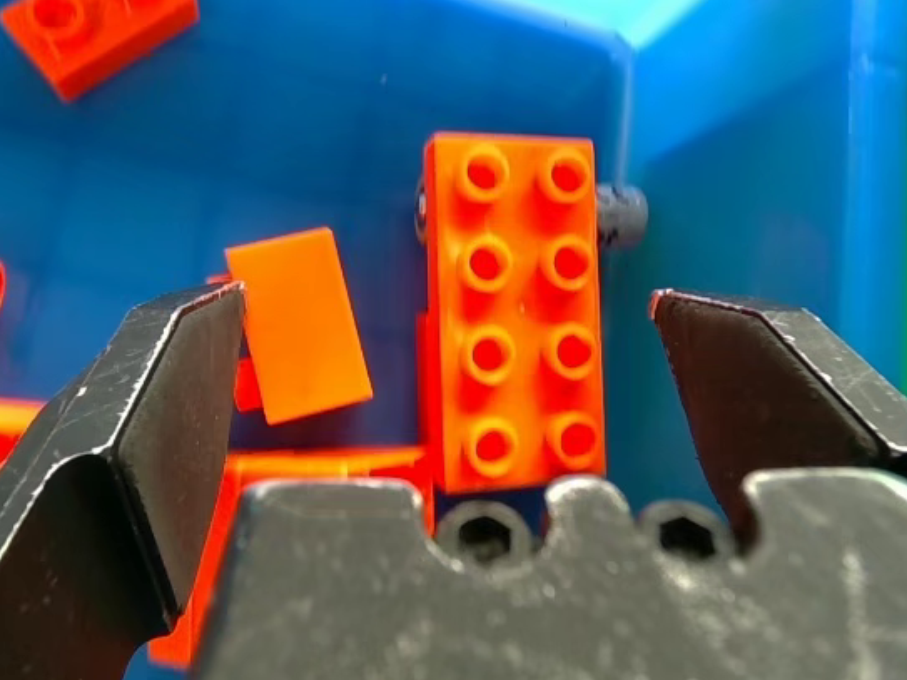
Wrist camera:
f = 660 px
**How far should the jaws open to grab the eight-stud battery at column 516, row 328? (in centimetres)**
3.4

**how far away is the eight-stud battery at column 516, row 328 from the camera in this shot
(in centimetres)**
12.6

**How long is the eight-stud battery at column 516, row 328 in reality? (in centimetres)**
6.8

